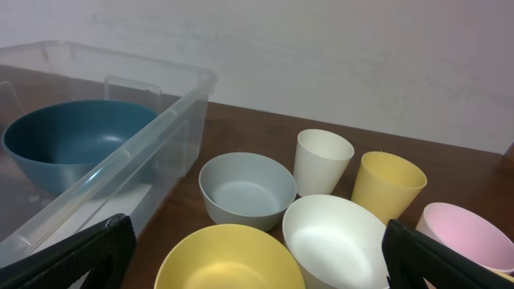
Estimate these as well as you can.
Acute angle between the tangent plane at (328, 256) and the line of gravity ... 88°
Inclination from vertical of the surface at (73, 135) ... 26°
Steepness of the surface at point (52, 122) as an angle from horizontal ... 74°
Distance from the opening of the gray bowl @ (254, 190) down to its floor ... 5 cm
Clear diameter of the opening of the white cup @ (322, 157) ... 7 cm
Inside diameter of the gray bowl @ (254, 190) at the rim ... 11 cm
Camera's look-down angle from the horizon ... 31°
